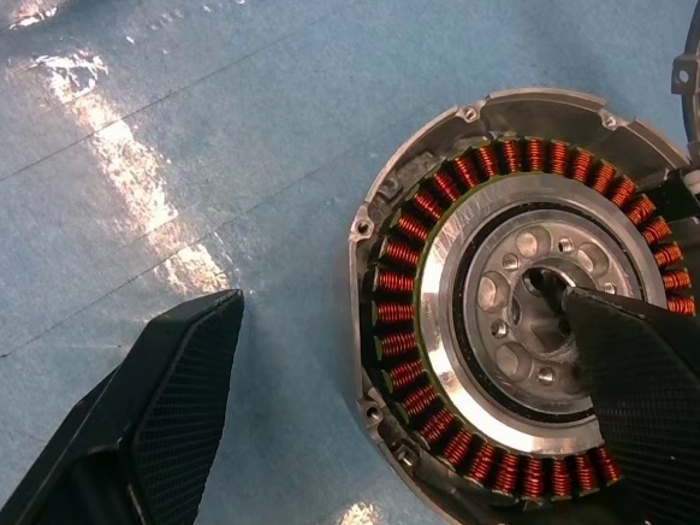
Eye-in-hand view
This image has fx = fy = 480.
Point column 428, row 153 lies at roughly 11.0 cm from the camera.
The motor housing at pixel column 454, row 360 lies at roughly 10.0 cm from the camera.
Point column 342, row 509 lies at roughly 10.8 cm from the camera.
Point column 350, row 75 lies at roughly 13.0 cm from the camera.
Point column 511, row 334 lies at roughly 10.3 cm from the camera.
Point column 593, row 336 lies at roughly 8.8 cm from the camera.
